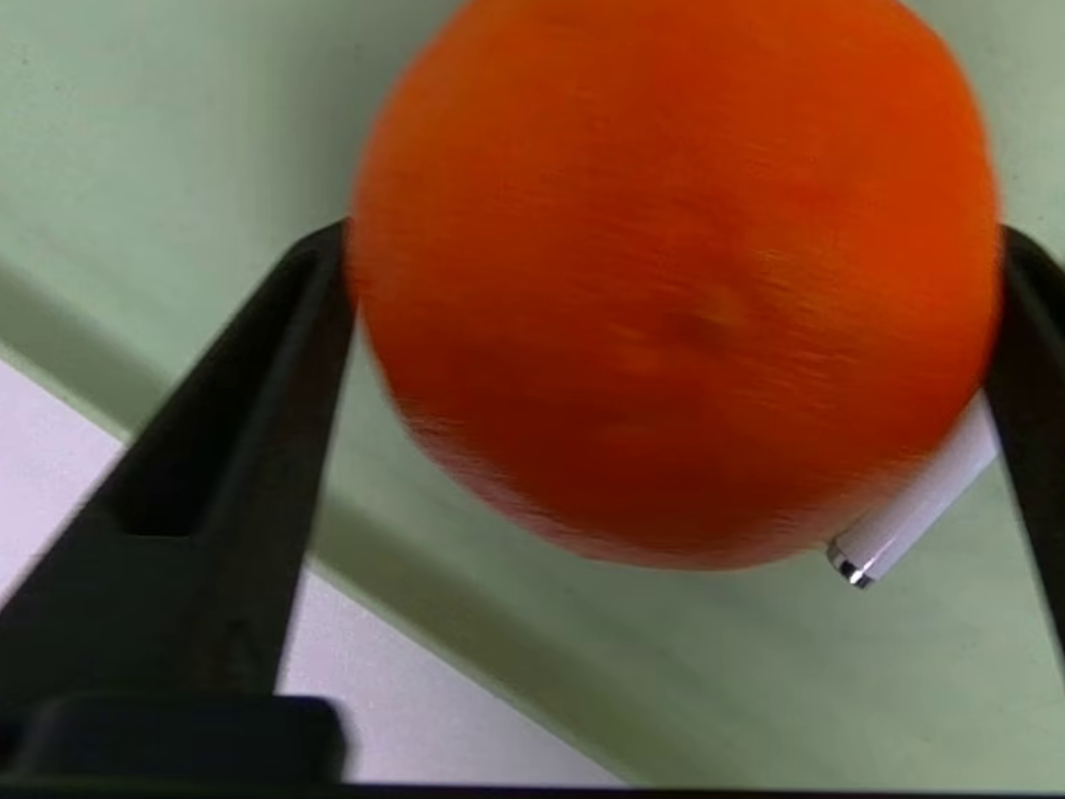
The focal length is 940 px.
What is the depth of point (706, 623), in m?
0.166
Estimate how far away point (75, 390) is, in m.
0.161
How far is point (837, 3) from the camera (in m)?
0.084
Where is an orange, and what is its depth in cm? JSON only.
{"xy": [675, 223], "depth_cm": 7.8}
